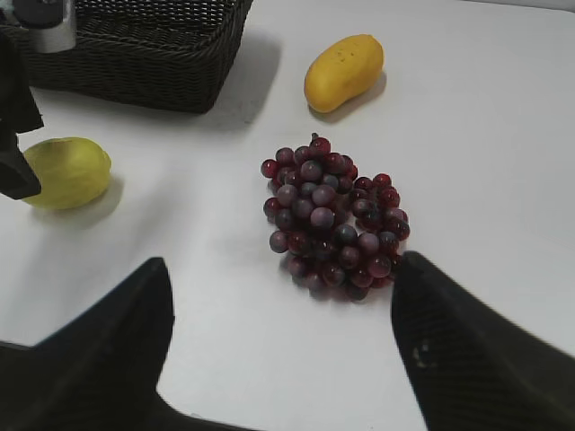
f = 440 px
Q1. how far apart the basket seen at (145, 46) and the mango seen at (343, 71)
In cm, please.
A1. roughly 18.0cm

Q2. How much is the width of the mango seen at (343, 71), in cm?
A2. Just about 5.5cm.

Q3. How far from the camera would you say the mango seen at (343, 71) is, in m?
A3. Somewhere near 0.419m.

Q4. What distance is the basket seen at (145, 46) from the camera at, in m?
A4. Estimated at 0.385m.

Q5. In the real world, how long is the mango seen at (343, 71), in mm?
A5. I'd put the mango seen at (343, 71) at 91mm.

